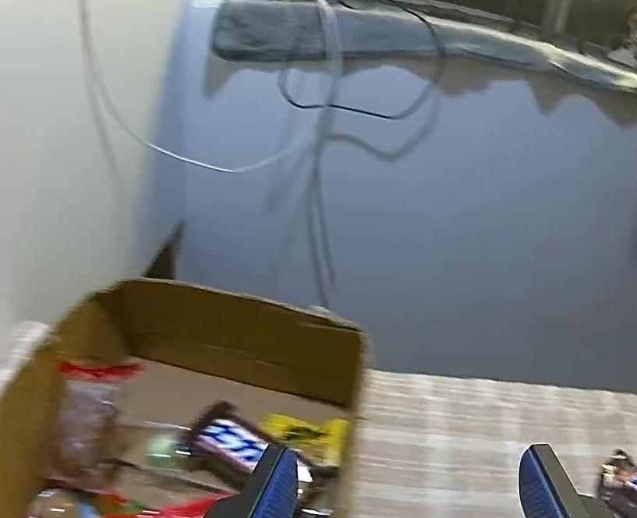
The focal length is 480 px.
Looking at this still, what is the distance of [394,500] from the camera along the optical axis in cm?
22.7

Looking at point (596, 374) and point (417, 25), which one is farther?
point (596, 374)

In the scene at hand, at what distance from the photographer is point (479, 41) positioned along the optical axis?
1.741ft

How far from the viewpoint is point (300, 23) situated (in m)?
0.550

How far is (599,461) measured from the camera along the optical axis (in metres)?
0.245

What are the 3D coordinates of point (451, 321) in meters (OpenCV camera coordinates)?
(0.215, 0.100, 0.756)

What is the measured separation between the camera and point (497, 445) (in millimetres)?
258

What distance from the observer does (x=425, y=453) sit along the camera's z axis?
25.3 cm

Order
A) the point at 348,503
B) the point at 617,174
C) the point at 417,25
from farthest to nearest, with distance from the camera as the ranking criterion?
the point at 617,174, the point at 417,25, the point at 348,503

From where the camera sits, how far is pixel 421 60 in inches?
22.10

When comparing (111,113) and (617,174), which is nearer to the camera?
(111,113)

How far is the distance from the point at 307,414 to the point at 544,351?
0.643 metres

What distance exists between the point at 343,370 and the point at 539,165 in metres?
0.488

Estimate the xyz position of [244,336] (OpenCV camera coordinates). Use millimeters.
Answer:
(-43, 44, 274)

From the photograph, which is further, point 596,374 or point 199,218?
point 596,374

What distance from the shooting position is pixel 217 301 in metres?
0.266

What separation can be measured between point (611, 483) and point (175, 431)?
0.251 meters

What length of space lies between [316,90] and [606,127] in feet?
1.294

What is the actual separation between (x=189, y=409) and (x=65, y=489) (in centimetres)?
8.9

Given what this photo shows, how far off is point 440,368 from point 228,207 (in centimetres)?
45.2

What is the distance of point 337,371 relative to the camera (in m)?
0.262

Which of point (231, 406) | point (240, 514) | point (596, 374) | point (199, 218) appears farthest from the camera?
point (596, 374)

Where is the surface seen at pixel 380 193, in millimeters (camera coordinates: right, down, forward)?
(85, -91, 664)
